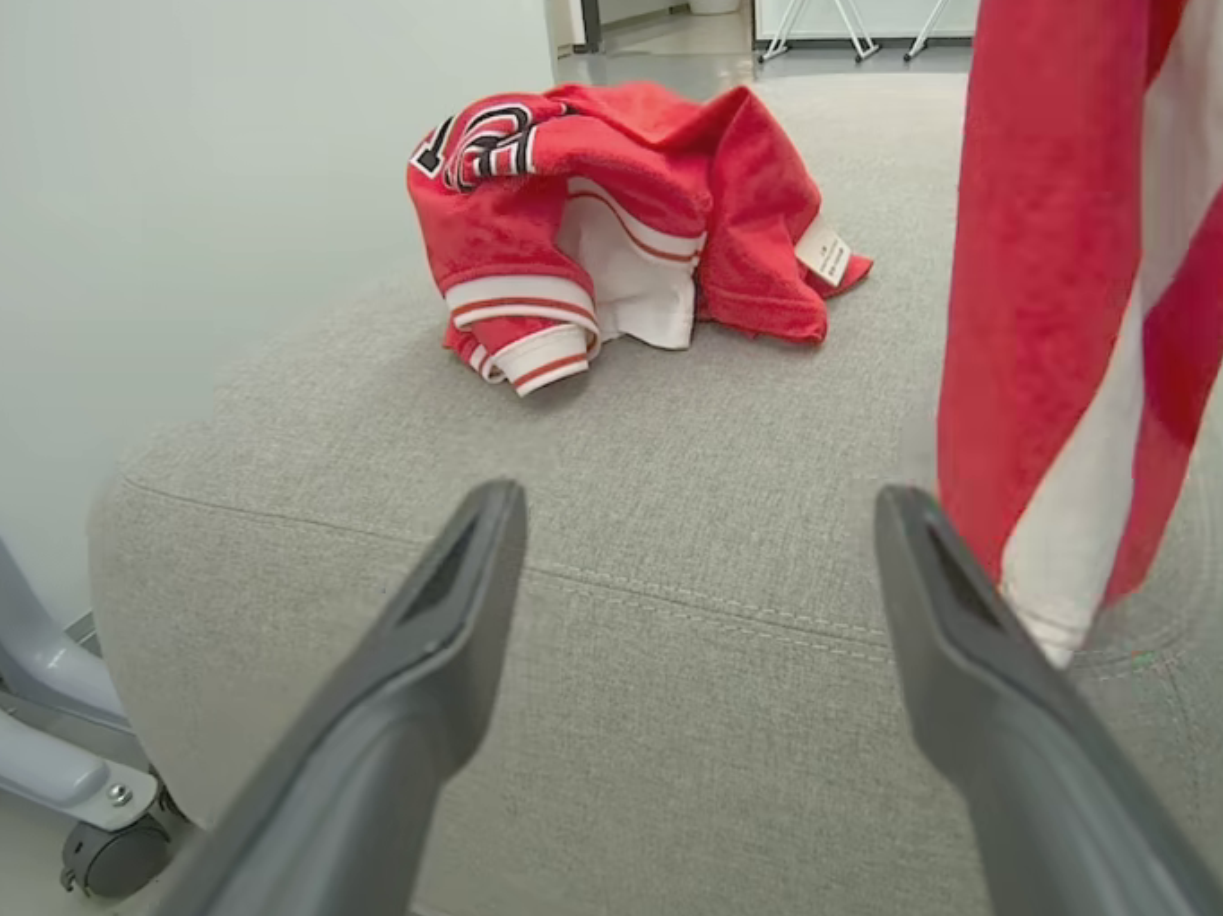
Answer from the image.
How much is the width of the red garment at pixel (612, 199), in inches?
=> 5
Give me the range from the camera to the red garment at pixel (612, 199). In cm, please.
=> 38
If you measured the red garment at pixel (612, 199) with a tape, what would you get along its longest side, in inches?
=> 7
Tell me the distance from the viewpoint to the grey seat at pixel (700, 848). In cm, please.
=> 33
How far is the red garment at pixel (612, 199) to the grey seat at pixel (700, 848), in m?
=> 0.27
